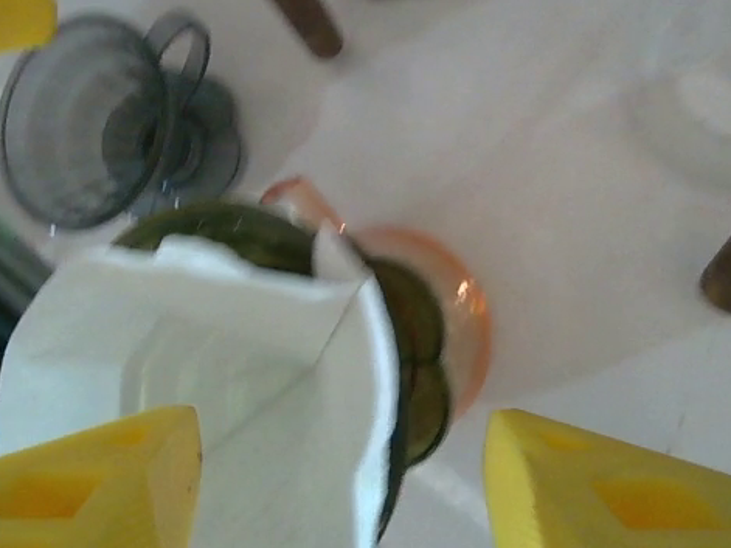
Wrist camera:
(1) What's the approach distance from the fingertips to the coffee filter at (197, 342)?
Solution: 2.9 in
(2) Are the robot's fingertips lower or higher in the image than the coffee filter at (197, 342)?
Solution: lower
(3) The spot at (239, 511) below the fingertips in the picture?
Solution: yes
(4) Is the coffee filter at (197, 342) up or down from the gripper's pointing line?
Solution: down
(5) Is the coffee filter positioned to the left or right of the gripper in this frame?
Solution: left
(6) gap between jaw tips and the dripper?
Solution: 4.6 in
